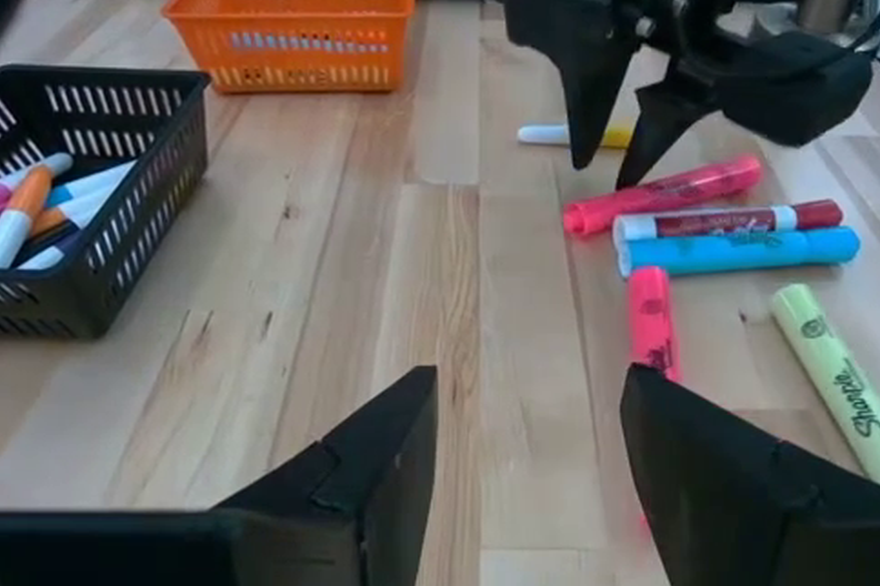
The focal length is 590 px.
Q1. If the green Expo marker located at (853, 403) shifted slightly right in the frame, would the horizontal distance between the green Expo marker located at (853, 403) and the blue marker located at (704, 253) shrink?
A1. no

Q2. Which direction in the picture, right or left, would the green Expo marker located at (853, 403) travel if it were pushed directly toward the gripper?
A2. left

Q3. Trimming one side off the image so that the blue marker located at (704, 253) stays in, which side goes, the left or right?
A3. left

